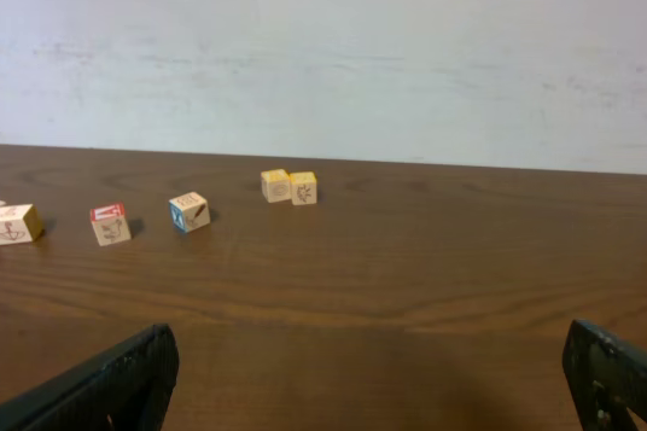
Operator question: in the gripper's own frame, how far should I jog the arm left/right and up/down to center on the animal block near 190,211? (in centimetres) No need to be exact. The gripper should go 18 centimetres to the left and 10 centimetres down.
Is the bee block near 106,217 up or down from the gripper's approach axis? In the tool frame, the vertical direction toward the bee block near 106,217 is down.
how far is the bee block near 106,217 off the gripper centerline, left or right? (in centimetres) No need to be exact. Approximately 25 centimetres to the left.
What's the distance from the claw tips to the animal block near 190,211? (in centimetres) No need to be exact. Around 37 centimetres to the animal block near 190,211.
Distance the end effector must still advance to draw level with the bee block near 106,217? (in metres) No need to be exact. Looks like 0.27 metres.
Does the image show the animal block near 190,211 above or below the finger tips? The animal block near 190,211 appears above the finger tips in the image.
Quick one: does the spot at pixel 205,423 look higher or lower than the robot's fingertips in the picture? In the picture, the spot at pixel 205,423 appears lower than the robot's fingertips.
